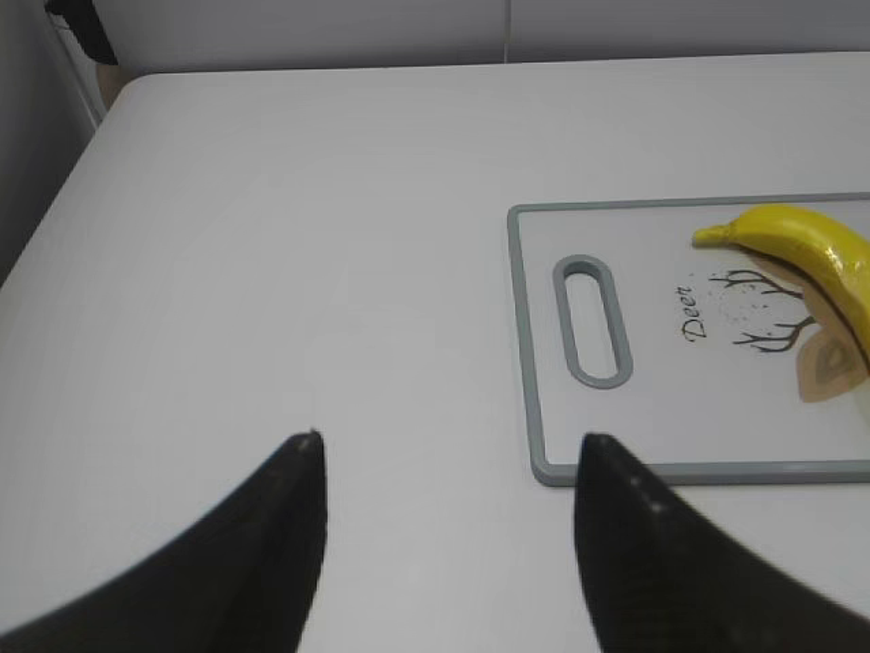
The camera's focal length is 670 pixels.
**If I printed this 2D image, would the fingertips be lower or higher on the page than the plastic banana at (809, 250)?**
lower

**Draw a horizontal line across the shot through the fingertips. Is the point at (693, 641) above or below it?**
below

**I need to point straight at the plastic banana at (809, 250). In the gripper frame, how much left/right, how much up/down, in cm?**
right by 23.7, then down by 4.7

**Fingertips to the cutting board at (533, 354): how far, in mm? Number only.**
316

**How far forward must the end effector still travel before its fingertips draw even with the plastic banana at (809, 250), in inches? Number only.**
12.7

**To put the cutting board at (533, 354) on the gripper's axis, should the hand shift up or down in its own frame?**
down

